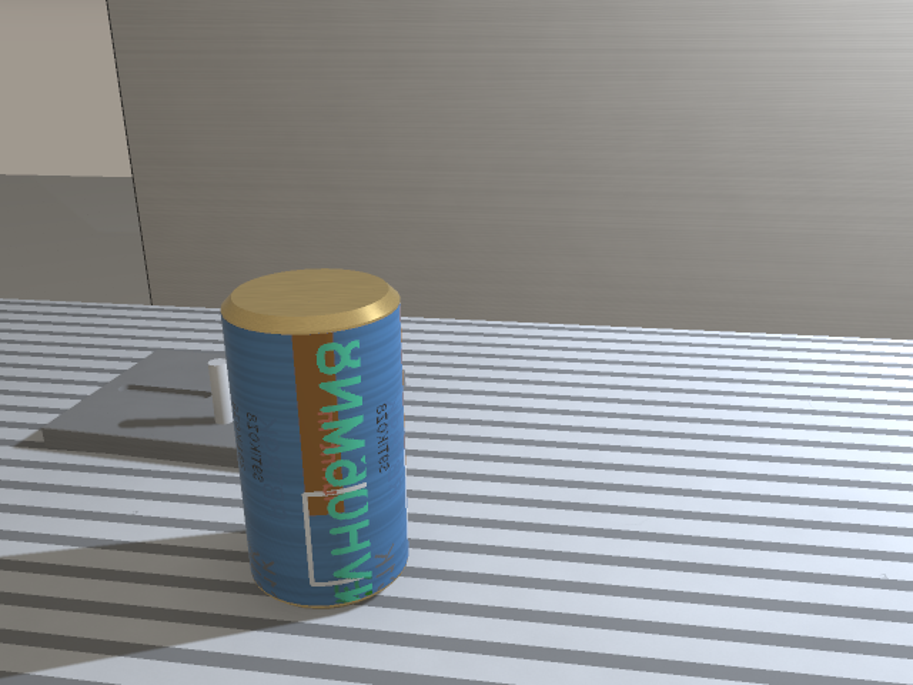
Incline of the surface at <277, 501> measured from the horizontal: 90°
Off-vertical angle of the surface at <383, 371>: 0°
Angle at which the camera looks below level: 21°
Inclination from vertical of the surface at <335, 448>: 0°
